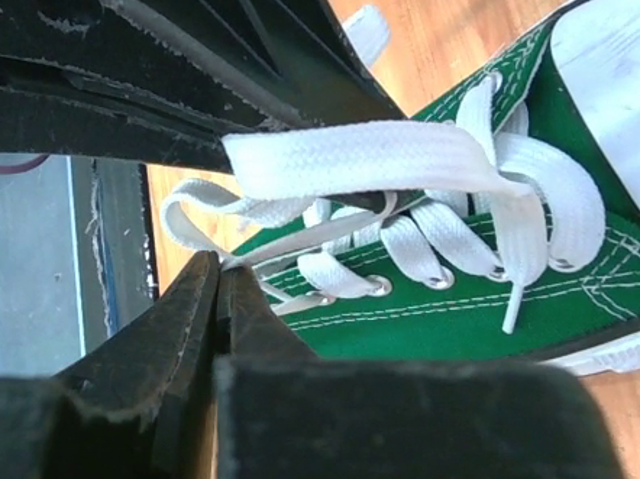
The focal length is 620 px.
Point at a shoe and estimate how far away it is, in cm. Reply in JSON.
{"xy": [620, 185], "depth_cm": 13.9}
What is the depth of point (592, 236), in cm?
14.2
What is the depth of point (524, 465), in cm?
3.0
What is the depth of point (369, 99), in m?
0.13
